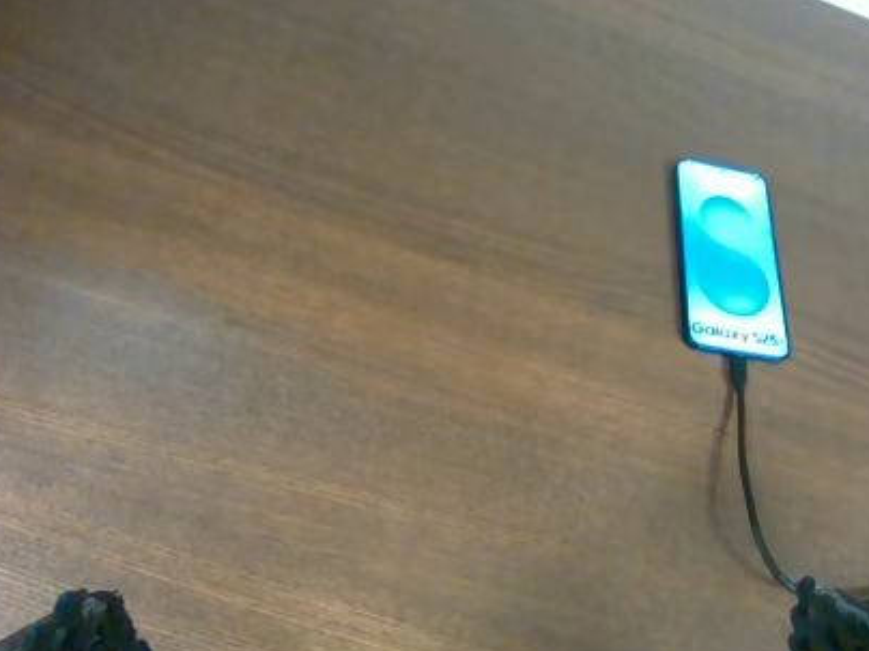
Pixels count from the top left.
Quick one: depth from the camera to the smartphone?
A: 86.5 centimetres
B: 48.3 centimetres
B: 48.3 centimetres
